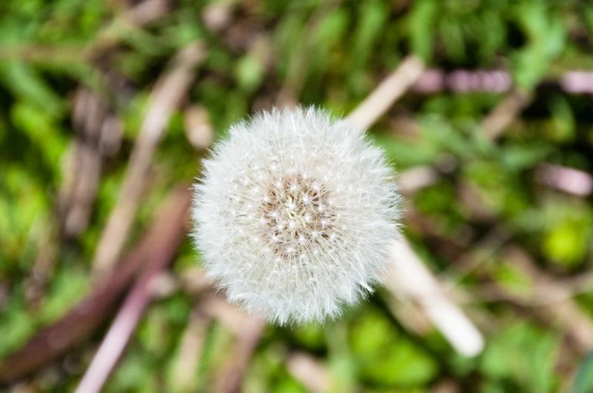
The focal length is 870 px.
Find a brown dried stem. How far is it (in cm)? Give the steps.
Position in the image: (146, 151)
Edges: (99, 271), (195, 42)
Apparent span = sqrt((195 - 99)^2 + (271 - 42)^2) = 248 px
Actual span: about 7.5 cm
Distance = focal length * actual span / apparent span = 870 * 7.5 / 248 = 26.3 cm
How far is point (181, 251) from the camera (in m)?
0.267
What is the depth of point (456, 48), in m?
0.250
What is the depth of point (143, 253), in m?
0.259
